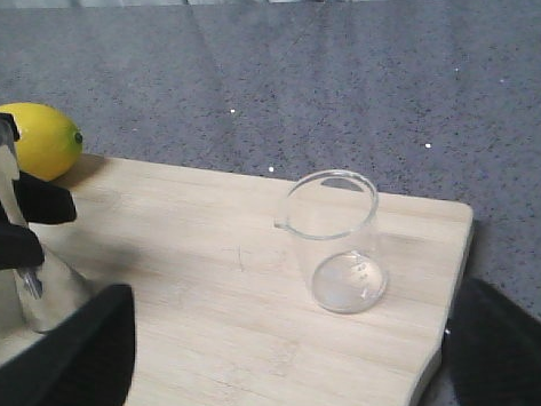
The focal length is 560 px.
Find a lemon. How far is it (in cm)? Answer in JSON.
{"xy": [48, 145], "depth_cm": 40.7}
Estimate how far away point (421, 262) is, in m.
0.310
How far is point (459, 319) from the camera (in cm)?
11.2
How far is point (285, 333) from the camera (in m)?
0.292
